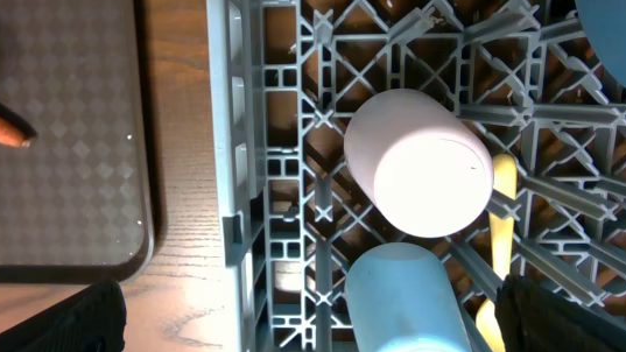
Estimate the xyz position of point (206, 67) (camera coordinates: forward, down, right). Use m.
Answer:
(0.290, -0.085, -0.083)

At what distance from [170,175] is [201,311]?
12.6cm

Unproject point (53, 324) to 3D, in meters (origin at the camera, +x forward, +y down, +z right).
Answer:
(0.069, 0.028, -0.049)

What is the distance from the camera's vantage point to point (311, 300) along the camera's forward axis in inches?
12.38

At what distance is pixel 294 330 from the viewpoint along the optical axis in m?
0.321

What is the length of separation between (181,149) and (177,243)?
0.268 feet

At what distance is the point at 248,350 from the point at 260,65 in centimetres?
19.5

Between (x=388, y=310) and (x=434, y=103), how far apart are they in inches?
4.80

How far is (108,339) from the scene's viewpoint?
3.46 inches

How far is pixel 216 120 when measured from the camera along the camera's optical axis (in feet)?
0.657

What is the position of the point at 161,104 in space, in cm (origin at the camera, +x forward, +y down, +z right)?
(29.7, -5.7, -12.1)

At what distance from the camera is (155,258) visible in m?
0.327

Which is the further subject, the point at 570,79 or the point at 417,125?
the point at 570,79

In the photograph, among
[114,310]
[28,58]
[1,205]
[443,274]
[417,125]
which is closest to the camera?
[114,310]

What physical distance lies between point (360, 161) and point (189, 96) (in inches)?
6.35

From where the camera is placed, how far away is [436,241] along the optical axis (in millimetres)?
307

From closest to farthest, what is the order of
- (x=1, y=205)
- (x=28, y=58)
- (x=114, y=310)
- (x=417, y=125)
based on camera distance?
(x=114, y=310) < (x=417, y=125) < (x=28, y=58) < (x=1, y=205)

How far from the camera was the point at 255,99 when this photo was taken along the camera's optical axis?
0.259 metres

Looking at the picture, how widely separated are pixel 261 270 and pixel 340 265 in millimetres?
64

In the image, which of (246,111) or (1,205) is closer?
(246,111)

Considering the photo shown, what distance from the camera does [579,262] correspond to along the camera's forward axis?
300mm

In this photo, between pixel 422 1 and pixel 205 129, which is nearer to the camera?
pixel 422 1

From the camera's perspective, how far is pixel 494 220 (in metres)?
0.277
